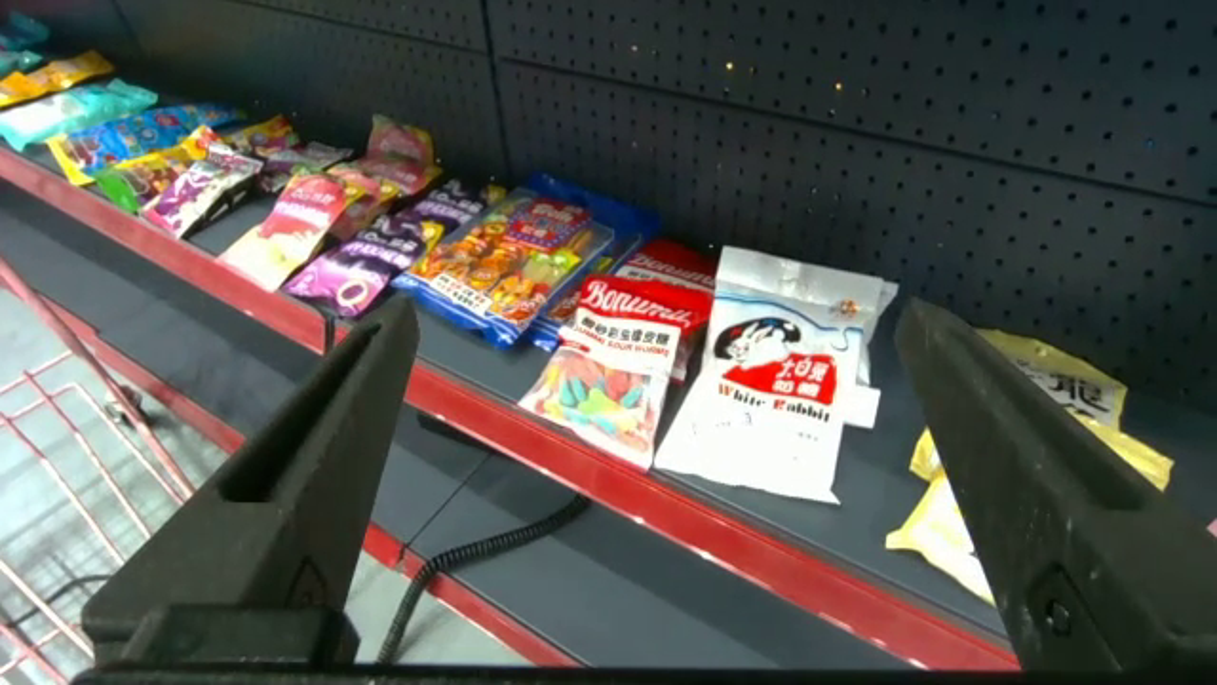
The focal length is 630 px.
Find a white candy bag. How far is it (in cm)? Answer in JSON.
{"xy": [780, 391], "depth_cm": 47.8}
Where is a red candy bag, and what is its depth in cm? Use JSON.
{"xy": [598, 392], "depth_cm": 50.8}
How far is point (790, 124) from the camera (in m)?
0.553
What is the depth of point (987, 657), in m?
0.393
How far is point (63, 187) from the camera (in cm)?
83.0
